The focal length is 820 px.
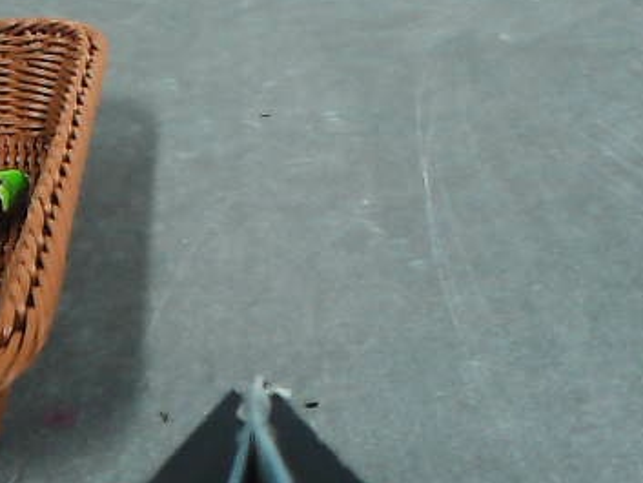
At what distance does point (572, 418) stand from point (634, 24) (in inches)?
17.01

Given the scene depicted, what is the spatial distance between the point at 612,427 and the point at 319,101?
11.03 inches

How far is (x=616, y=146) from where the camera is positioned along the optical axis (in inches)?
18.39

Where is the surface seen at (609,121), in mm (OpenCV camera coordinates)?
(167, -70, 494)

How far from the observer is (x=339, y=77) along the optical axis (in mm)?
536

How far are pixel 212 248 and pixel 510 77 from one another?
0.879 feet

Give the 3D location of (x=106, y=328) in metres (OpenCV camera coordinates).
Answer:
(-0.085, 0.035, 0.321)

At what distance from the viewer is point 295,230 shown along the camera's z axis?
38.6cm

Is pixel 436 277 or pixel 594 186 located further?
pixel 594 186

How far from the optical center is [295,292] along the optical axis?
0.35 m

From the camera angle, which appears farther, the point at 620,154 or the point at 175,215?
the point at 620,154

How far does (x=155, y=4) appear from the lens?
64.5 centimetres

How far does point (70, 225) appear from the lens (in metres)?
0.28

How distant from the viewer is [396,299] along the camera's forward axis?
1.133 feet

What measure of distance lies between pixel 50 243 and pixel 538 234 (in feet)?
0.76

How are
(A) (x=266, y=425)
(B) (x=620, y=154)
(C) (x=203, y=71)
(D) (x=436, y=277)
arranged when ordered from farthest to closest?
(C) (x=203, y=71) → (B) (x=620, y=154) → (D) (x=436, y=277) → (A) (x=266, y=425)

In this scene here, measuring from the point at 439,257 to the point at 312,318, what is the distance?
73 millimetres

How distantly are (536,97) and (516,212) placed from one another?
141mm

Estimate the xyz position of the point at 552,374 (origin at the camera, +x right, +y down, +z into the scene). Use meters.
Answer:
(0.085, 0.049, 0.312)

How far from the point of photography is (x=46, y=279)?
0.24m

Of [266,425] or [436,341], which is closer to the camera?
[266,425]

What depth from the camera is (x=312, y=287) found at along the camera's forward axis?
13.77 inches

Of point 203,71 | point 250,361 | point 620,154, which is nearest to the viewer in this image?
point 250,361
